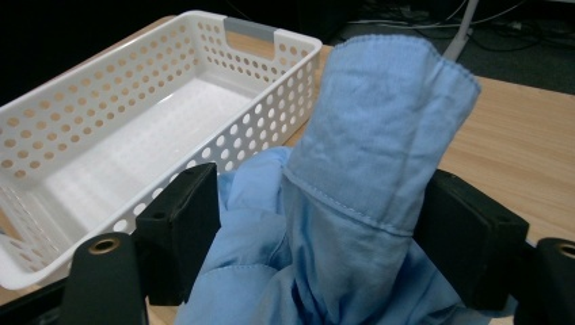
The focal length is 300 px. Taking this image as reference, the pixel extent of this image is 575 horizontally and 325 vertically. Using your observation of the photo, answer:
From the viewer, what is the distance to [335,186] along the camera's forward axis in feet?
0.263

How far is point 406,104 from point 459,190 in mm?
27

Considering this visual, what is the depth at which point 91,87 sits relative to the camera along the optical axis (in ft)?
1.046

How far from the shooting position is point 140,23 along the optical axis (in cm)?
128.8

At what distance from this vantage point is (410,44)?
0.086 m

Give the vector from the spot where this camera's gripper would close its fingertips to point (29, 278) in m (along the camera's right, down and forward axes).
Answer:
(-0.144, 0.054, 0.041)

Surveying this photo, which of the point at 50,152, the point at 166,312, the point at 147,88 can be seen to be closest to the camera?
the point at 166,312

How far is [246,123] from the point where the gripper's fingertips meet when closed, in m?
0.139

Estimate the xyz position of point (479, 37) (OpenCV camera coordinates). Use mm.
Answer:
(1035, -674, 1573)

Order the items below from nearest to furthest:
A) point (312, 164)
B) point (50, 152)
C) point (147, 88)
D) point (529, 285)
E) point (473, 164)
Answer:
point (529, 285) < point (312, 164) < point (473, 164) < point (50, 152) < point (147, 88)

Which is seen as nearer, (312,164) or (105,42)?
(312,164)

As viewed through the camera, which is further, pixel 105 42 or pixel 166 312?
pixel 105 42

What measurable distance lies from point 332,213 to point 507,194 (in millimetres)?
245

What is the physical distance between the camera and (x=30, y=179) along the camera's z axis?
30.4 centimetres

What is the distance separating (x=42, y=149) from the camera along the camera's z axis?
0.997 ft

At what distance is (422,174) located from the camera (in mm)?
77

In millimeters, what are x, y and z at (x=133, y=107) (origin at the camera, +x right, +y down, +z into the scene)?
(-190, -68, 363)

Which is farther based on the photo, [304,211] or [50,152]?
[50,152]

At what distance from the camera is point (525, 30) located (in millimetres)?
1546

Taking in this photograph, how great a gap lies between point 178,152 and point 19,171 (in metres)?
0.154

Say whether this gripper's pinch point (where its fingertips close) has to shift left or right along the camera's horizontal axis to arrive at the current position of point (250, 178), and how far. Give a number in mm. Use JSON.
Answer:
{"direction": "left", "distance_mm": 34}

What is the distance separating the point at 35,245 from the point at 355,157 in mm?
249

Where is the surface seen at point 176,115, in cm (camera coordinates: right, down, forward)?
(-13.7, -5.8, 36.7)

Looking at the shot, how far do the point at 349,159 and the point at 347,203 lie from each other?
1.2 centimetres

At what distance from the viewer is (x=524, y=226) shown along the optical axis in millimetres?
63

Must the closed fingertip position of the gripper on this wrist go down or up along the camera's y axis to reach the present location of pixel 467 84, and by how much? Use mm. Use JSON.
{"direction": "up", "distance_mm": 28}
